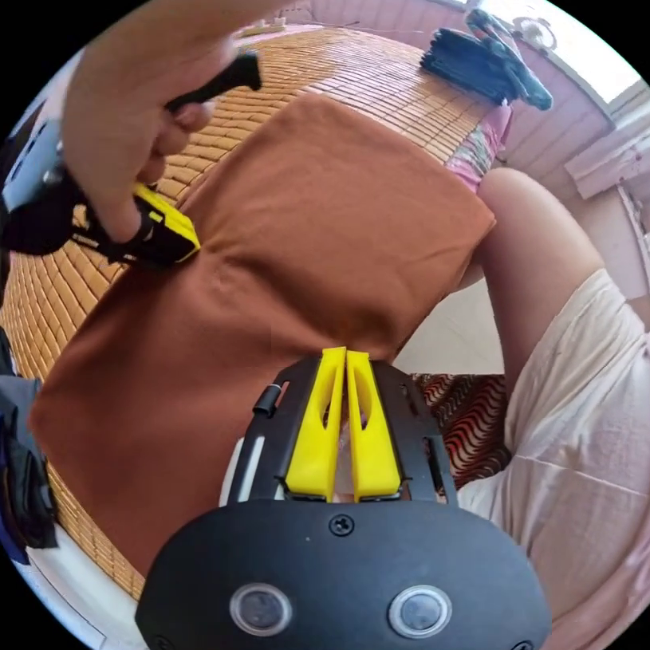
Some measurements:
Estimate the true distance between the folded brown long pants near <276, 254> and the point at <155, 345>. Report lengths in millimetres. Roughly is fine. Number only. 163
what is distance between the point at <462, 193> and the point at <435, 259>
Report lengths in millimetres. Roughly is fine. Number only. 147
Tell me by how much the folded brown long pants near <276, 254> is farther from the camera than the point at <194, 415>. Report lengths in millimetres. Roughly is fine. Number only. 44
Can you tell me whether the point at <474, 202> or the point at <425, 344> is closer to the camera? point at <474, 202>
Kindly provide the distance between the point at <425, 344> and the point at <194, 415>. Report lengths in millimetres. Roughly is fine. Number only. 1032
Compute the depth of the point at <155, 345> in camera coordinates. Report lengths in millimetres. Roughly is fine. Number only. 202
Say the depth of the point at <462, 193>. Report lengths in millimetres. Roughly is fine. Number only. 271
Measure how far the point at <301, 287> and the point at <474, 202> are from each other. Report lengths in millimetres. Roughly is fine. Number only. 297
